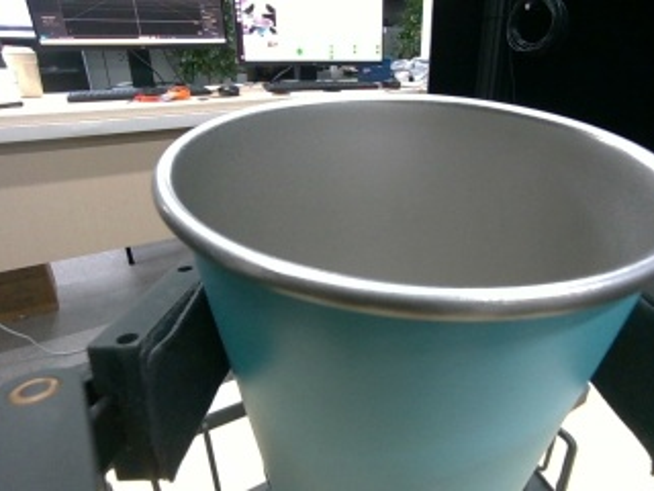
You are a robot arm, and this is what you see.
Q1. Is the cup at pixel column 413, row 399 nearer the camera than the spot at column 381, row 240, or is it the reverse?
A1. cup at pixel column 413, row 399

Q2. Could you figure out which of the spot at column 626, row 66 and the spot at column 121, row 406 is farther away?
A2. spot at column 626, row 66

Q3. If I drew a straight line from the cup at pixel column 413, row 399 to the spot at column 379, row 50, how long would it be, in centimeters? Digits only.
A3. 199.2

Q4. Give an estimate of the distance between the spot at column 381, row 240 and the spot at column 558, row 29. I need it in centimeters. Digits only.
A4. 131.0

